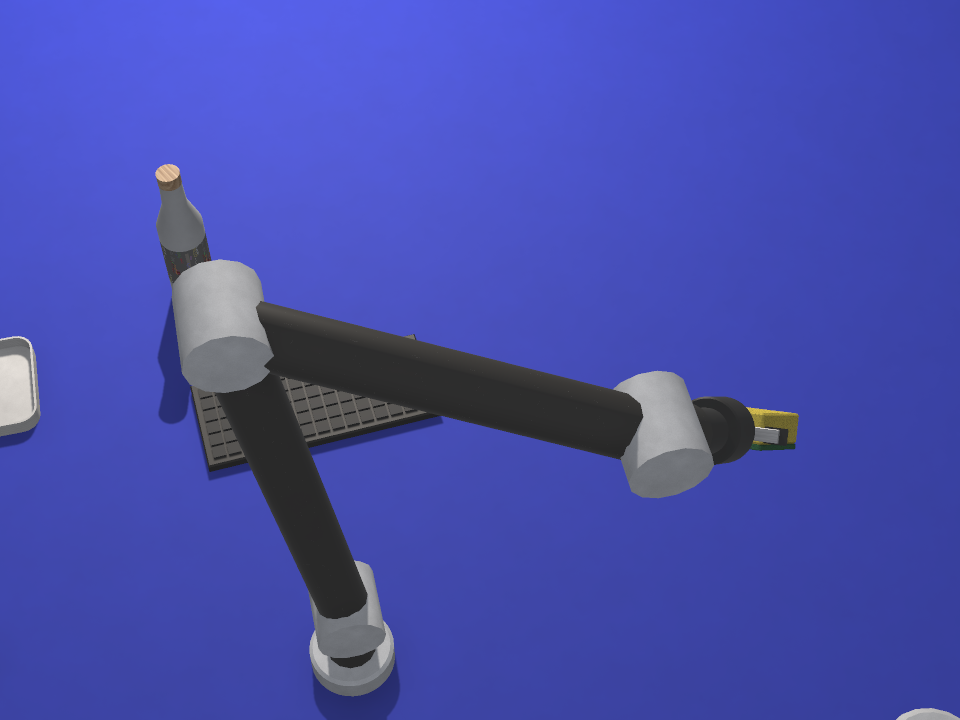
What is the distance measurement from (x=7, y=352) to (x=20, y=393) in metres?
0.072

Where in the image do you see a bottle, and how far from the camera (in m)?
[179,225], 1.940 m

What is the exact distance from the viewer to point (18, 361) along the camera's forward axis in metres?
2.003

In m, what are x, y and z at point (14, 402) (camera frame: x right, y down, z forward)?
(-0.601, 0.055, 1.964)

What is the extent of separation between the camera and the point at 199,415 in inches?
76.36

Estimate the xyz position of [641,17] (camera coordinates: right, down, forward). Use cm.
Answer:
(25.6, -54.3, 241.1)

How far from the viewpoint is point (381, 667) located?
171.1 centimetres

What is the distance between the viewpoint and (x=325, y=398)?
1.952 meters

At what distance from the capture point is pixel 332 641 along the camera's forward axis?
1.622 meters

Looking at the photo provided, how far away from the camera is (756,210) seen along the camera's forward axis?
7.113 ft

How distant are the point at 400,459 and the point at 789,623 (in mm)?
515

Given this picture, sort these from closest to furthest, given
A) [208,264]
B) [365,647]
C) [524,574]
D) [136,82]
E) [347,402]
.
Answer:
[208,264]
[365,647]
[524,574]
[347,402]
[136,82]

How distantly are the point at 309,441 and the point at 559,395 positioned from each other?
2.414ft

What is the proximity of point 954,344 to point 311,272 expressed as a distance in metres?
0.873

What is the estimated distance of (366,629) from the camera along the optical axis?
161.7 centimetres

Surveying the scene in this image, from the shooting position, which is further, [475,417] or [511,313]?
[511,313]

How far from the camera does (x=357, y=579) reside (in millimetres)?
1587

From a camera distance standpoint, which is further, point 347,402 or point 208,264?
point 347,402
